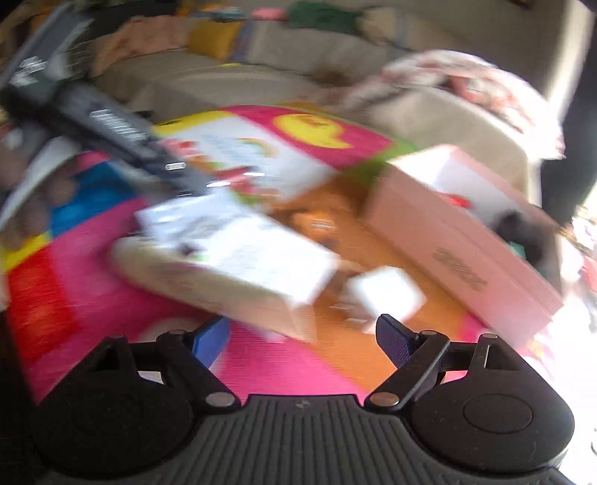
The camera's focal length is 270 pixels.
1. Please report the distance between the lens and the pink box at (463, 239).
194 millimeters
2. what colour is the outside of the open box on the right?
The outside of the open box is pink.
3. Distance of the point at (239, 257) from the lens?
163 millimeters
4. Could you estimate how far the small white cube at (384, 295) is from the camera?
177 millimeters
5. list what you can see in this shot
There's an open box, a white cube, a package with a white top, a colourful mat, black grippers and a sofa with cushions and cloths.
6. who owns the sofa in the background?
Can't tell from the photo.
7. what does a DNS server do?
Translates domain names into IP addresses.
